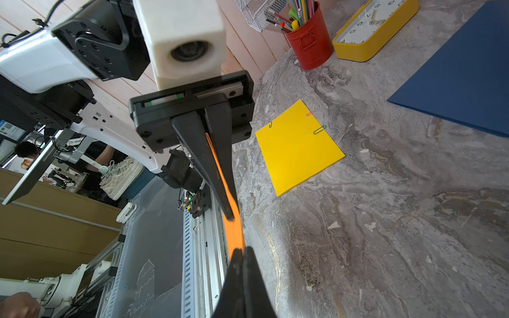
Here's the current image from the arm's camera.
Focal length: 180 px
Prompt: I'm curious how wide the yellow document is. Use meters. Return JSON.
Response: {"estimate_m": 0.152}

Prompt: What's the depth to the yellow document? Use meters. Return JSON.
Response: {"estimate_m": 0.402}

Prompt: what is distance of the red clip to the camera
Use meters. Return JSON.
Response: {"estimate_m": 0.431}

